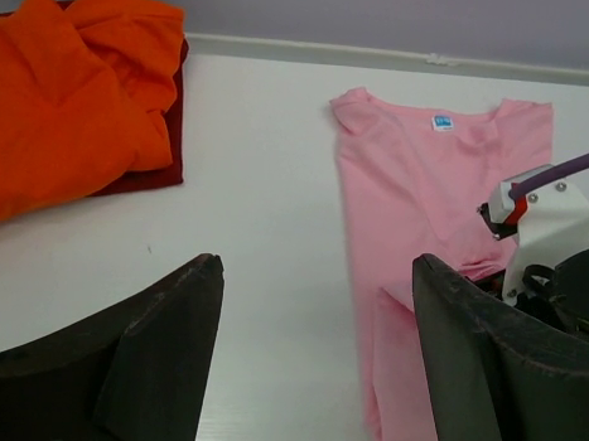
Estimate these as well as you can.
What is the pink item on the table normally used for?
Wearing as clothing
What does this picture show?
A pink garment lies on a white surface with orange-red fabric at the upper left, part of a robotic device at the right, and two dark gripper fingers in front.
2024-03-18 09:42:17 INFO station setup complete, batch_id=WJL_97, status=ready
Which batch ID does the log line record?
WJL_97
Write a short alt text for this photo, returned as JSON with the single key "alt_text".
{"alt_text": "Pink garment laid on a white table beside a bundle of orange-red cloth, with dark gripper fingers in the foreground"}
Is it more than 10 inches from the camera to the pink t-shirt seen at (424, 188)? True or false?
True.
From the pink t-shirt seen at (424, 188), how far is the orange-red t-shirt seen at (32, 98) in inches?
The estimated distance from the orange-red t-shirt seen at (32, 98) to the pink t-shirt seen at (424, 188) is 15.0 inches.
